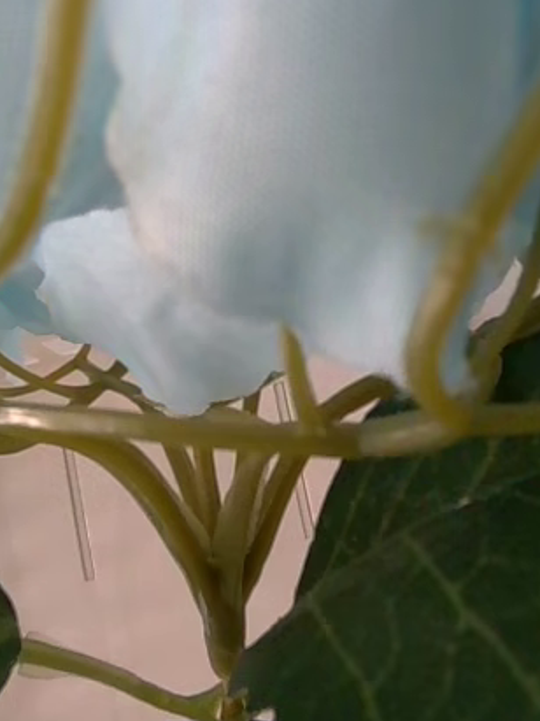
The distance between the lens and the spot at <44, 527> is 33.1cm.
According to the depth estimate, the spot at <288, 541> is 31.2cm from the camera.
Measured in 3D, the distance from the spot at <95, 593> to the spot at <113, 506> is 4.3cm.
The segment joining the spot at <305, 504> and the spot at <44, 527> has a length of 13.0cm.
